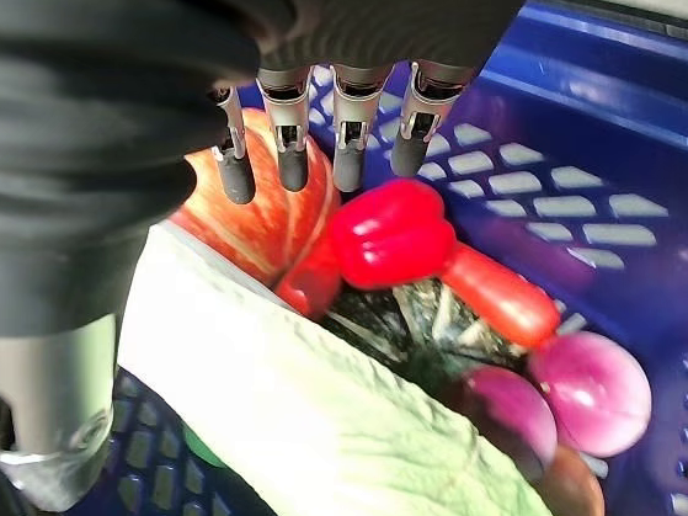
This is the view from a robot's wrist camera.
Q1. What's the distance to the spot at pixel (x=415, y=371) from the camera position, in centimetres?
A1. 30.8 centimetres.

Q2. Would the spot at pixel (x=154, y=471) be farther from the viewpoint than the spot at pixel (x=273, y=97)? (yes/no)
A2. Yes.

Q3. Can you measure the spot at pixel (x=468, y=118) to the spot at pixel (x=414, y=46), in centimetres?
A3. 16.5 centimetres.

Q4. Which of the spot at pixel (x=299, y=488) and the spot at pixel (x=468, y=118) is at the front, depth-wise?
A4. The spot at pixel (x=299, y=488).

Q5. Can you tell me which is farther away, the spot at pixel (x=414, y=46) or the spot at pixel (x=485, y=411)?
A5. The spot at pixel (x=485, y=411).

